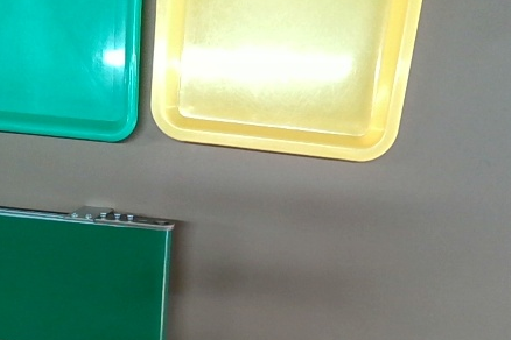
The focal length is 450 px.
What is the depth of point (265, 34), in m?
0.487
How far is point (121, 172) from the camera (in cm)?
53.0
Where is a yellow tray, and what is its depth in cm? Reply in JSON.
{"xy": [282, 48], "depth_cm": 48.9}
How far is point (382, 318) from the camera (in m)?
0.559
